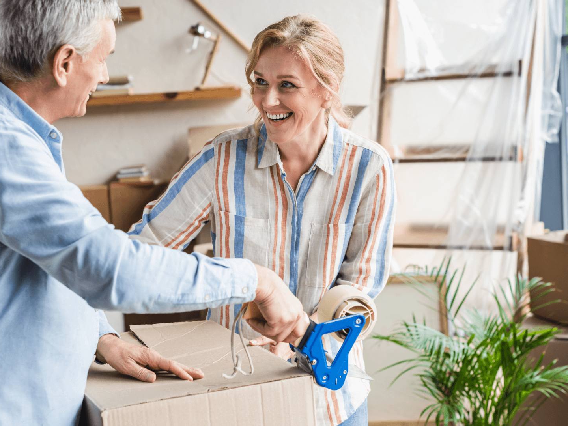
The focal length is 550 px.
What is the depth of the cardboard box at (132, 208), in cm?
306.4
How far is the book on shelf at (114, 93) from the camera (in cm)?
301.2
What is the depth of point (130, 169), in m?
3.102
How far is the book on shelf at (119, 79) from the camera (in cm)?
302.5
